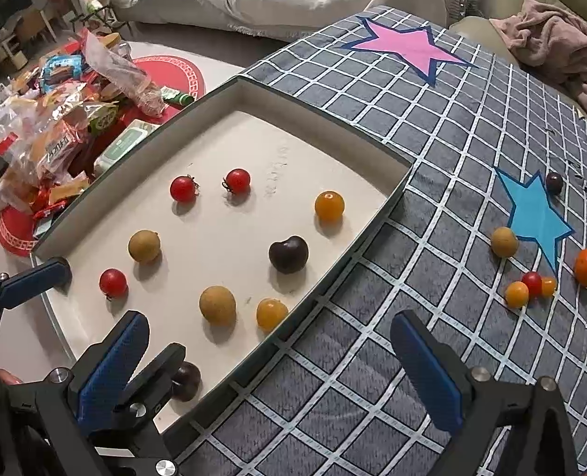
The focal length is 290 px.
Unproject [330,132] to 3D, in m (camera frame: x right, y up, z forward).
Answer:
(0.035, 0.094, 0.244)

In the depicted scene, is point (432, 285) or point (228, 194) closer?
point (432, 285)

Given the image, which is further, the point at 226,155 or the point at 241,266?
the point at 226,155

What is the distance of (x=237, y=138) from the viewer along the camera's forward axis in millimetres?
269

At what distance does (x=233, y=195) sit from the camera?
237 millimetres

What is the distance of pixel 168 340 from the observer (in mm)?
185

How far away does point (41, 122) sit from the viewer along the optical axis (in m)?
0.41

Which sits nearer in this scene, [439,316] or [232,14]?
[439,316]

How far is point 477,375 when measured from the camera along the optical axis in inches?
2.65

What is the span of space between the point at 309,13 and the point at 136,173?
100.3 centimetres

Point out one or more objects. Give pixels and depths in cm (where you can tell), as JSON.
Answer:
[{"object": "longan", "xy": [503, 242], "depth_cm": 19.2}, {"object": "dark fruit", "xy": [554, 182]}, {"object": "checked cloth", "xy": [369, 380], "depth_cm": 17.3}, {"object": "blue star", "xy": [535, 214]}]

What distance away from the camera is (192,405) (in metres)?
0.16

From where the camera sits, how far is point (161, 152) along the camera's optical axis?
25.6 cm

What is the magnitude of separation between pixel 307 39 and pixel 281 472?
502mm

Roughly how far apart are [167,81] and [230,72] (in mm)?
694

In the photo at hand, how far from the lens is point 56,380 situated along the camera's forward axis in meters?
0.06

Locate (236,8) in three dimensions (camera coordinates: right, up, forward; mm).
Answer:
(-237, 1060, 998)

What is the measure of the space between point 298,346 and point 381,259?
0.289ft
